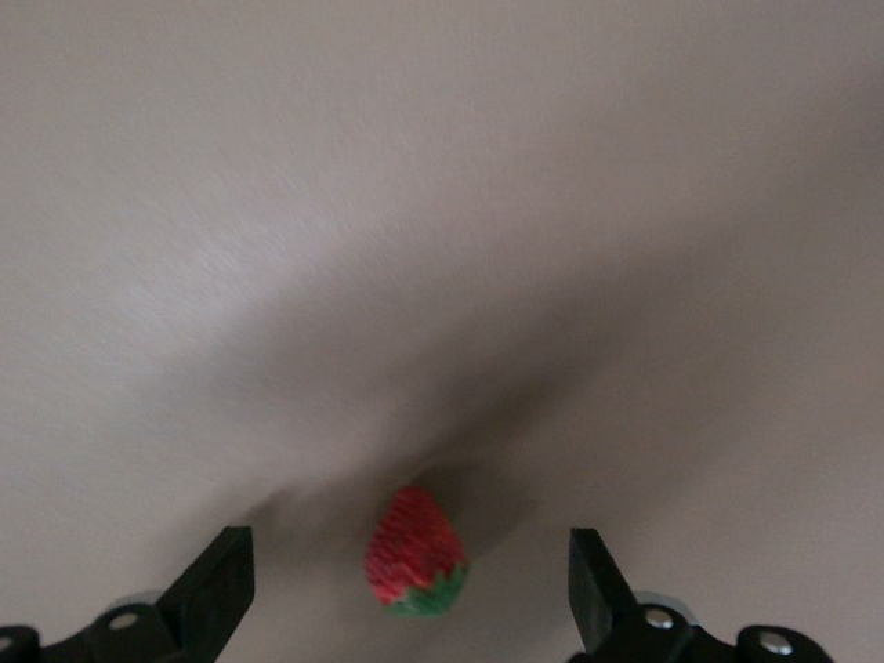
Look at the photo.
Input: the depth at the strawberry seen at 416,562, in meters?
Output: 0.158 meters
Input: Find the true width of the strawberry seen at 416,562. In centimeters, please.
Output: 3.1 centimeters
